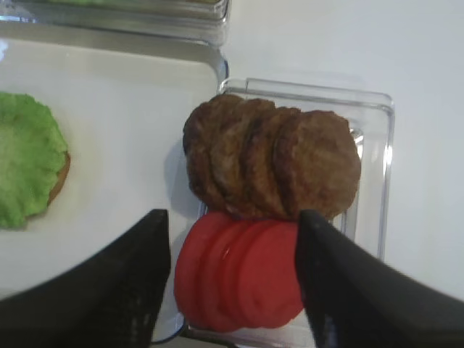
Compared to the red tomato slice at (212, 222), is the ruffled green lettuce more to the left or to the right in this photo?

left

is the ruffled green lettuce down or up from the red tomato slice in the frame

up

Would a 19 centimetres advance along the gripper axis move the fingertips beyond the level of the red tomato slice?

yes

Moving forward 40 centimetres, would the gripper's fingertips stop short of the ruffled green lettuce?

no

